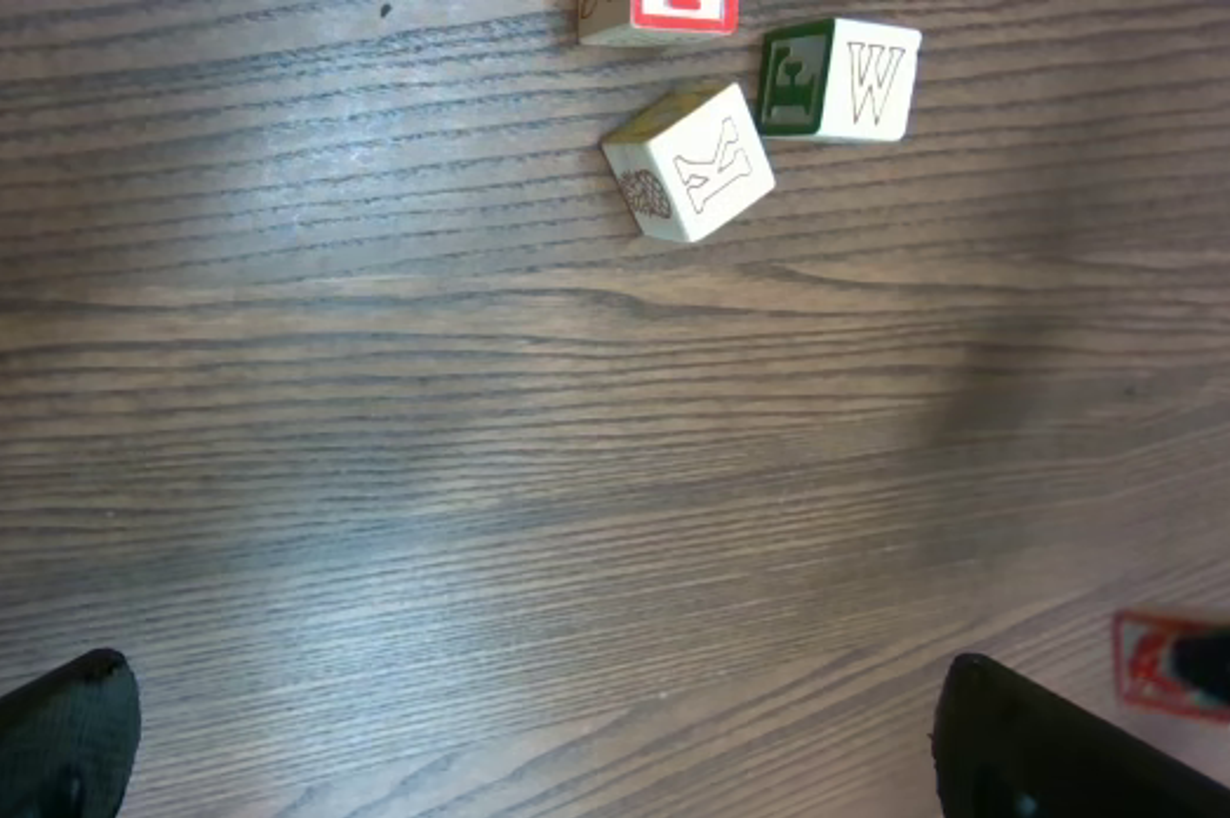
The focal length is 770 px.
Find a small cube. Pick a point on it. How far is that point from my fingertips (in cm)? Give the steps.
Where the fingertips would meet: pixel (516, 695), depth ≈ 9.5 cm
Small cube: pixel (687, 156), depth ≈ 19.5 cm
Forward = object depth - fingertip depth = 19.5 - 9.5 = 10.0 cm
Right of the fingertips ≈ 4.3 cm
Down from the fingertips ≈ -10.2 cm
Distance = √(forward² + right² + down²) = √(10.0² + 4.3² + (-10.2)²) = 14.9 cm
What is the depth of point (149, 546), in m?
0.206
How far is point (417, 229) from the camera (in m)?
0.206
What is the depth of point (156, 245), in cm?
18.5
